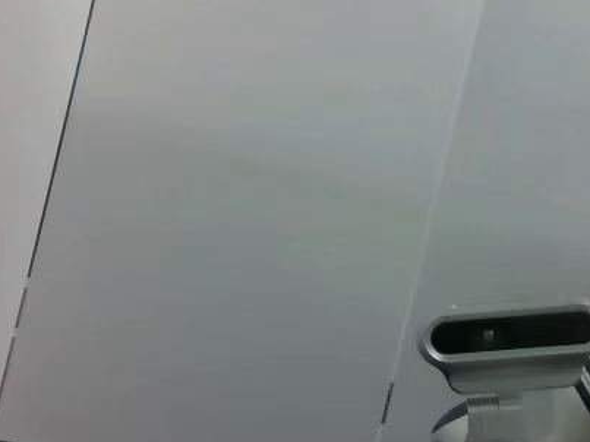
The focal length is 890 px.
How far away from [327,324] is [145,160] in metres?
0.241

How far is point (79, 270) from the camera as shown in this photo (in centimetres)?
87.3

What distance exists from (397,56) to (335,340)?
29.0cm

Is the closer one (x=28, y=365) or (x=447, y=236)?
(x=28, y=365)

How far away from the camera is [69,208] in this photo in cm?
87.1

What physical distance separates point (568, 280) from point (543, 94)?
0.296 m

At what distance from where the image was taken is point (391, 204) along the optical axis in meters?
0.890

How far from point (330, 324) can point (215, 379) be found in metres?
0.126

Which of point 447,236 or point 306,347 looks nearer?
point 306,347

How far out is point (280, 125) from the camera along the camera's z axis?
886 mm

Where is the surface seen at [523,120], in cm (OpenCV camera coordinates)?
(36.1, -15.9, 141.4)

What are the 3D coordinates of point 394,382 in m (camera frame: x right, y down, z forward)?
(0.100, 0.163, 0.888)

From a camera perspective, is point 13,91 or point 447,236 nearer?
point 13,91

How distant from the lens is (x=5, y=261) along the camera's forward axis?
2.729 feet

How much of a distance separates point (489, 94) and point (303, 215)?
2.116 ft

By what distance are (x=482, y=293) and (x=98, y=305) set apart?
72.1 cm

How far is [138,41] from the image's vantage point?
87.6 centimetres

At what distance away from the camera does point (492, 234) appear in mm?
1407

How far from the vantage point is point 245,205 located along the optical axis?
0.884 m

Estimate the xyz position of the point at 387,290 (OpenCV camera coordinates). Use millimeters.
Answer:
(93, 70, 890)

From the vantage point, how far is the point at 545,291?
139.3 cm
